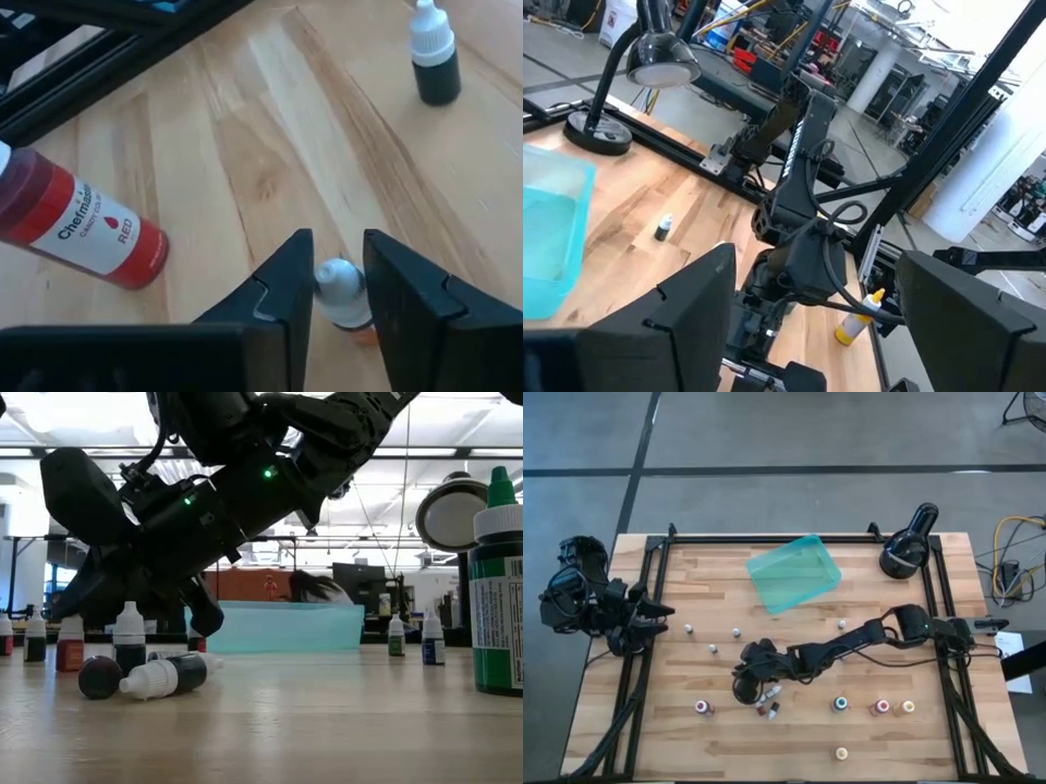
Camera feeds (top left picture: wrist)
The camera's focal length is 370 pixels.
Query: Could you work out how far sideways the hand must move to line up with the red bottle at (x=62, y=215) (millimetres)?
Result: 105 millimetres to the left
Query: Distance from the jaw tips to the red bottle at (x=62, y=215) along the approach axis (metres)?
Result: 0.032 metres
